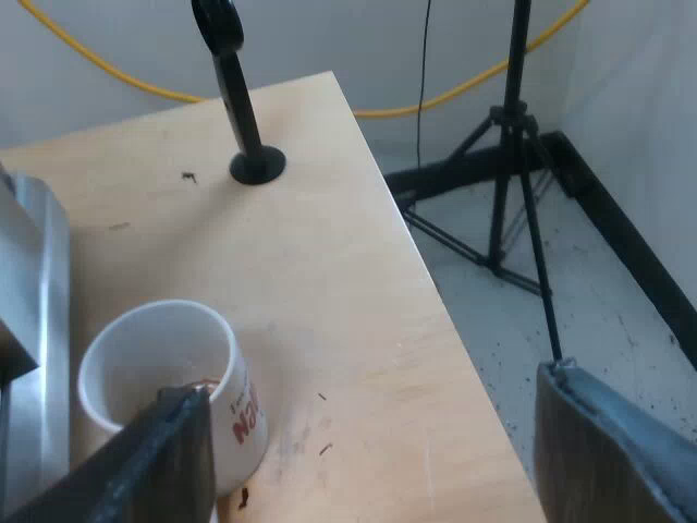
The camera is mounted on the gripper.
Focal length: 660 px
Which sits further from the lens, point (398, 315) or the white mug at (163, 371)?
point (398, 315)

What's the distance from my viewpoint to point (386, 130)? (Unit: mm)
1405 mm

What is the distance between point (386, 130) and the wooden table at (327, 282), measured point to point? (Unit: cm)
96.5 cm

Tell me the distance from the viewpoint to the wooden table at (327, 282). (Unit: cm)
49.5 cm

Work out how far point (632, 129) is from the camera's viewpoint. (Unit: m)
1.271 m

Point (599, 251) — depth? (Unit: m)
1.458 m

